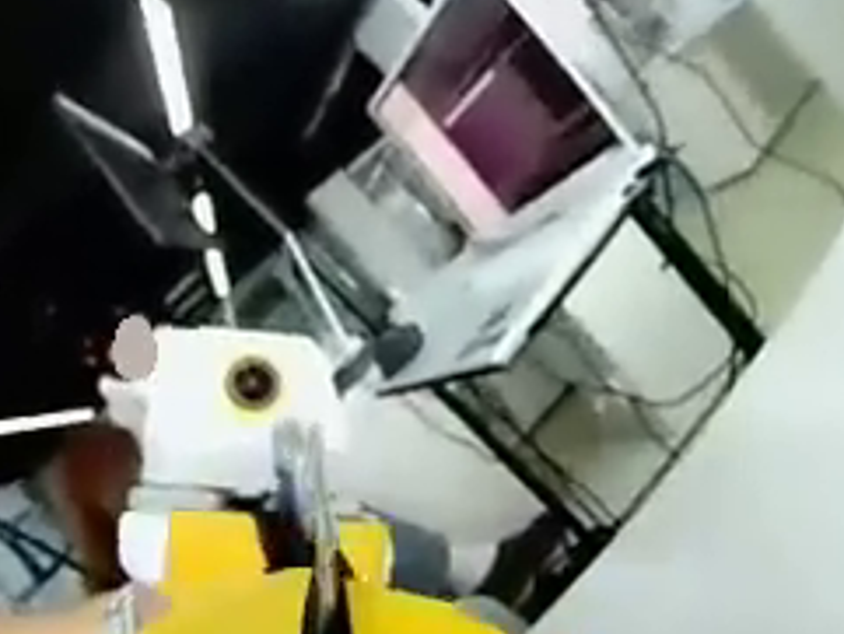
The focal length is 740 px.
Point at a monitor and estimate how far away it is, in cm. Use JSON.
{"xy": [481, 106], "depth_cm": 76.6}
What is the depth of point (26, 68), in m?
2.768
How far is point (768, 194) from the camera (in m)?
2.798
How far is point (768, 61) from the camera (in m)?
2.892
